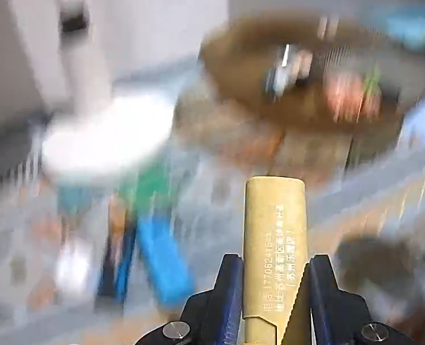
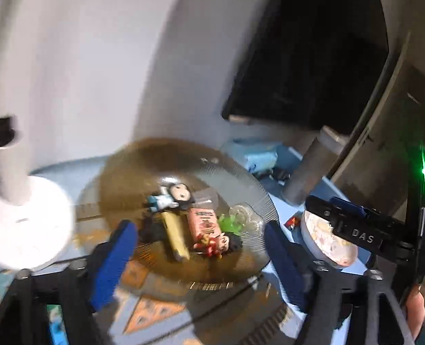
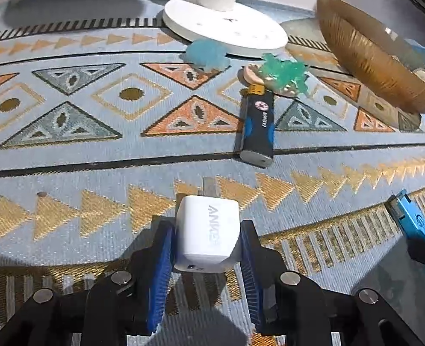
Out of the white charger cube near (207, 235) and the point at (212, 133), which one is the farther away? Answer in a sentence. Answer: The point at (212, 133), it's more distant.
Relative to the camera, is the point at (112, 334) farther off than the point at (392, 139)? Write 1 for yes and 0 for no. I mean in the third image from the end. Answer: 0
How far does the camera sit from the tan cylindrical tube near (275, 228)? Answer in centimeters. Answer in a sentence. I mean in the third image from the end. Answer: The camera is 12.1 cm from the tan cylindrical tube near (275, 228).
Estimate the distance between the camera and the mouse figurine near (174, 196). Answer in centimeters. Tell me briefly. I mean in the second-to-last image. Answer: 32.3 cm, roughly.
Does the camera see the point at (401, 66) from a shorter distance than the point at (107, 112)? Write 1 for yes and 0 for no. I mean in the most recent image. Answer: 0
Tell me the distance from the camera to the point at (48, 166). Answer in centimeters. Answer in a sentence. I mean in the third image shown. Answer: I'd say 13.3 cm.
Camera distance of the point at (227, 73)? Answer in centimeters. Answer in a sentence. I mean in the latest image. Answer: It's 23.1 cm away.
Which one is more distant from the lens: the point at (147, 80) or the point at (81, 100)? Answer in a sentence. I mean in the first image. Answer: The point at (147, 80) is further away.
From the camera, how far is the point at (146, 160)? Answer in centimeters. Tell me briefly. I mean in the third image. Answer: Maybe 15.4 cm.
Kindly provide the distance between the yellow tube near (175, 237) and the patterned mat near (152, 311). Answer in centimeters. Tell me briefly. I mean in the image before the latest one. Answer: 11.0 cm or so.
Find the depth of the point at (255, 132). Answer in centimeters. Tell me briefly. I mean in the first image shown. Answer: 36.7 cm or so.
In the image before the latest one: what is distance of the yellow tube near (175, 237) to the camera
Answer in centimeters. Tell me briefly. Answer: Depth: 27.9 cm.
